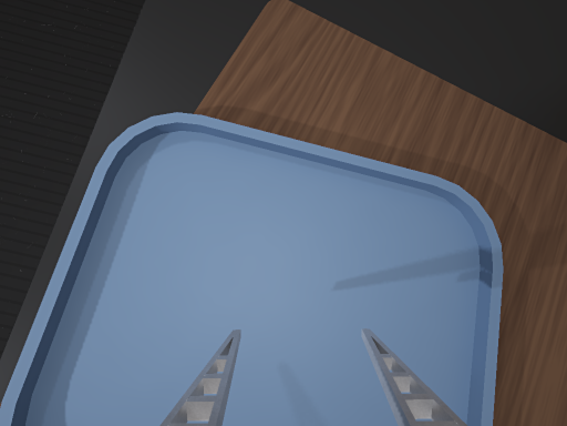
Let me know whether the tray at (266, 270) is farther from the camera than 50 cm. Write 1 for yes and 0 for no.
0
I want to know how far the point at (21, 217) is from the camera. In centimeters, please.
85.4 cm.
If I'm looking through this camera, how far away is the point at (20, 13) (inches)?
38.7 in.
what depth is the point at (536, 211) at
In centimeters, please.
24.4 cm.
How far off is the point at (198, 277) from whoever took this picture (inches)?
8.2 in.
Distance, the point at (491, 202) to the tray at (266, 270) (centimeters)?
18.7 cm.
